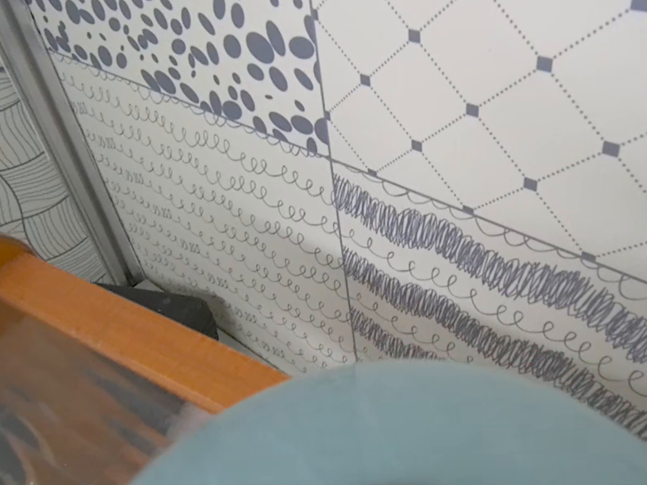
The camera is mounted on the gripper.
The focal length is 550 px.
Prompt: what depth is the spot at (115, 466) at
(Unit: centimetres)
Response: 17.7 centimetres or so.

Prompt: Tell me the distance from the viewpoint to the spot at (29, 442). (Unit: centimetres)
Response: That's 19.0 centimetres.

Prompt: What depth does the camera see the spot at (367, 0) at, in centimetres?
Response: Estimated at 27.6 centimetres.

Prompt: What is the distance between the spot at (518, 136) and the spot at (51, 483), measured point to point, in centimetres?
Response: About 21.9 centimetres, straight-line.

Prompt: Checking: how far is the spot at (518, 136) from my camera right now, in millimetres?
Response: 249 millimetres, roughly.

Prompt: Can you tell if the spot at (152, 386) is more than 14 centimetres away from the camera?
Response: Yes

